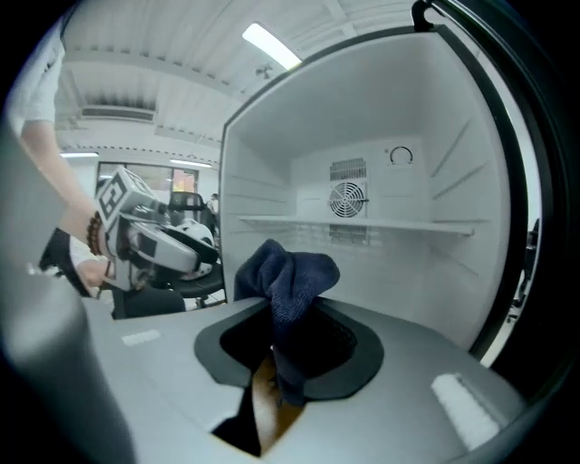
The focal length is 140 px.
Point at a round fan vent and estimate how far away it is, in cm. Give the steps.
Location: (347, 200)
Opposite edges: (333, 212), (359, 186)
Apparent size = sqrt((359 - 333)**2 + (212 - 186)**2) = 37 px
Real size ~ 8.3 cm
Distance = focal length * real size / apparent size = 140 * 8.3 / 37 = 31.4 cm
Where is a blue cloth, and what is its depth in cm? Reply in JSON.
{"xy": [276, 275], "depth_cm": 10.0}
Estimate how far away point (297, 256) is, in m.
0.107
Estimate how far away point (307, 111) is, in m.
0.196
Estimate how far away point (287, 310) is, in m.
0.084
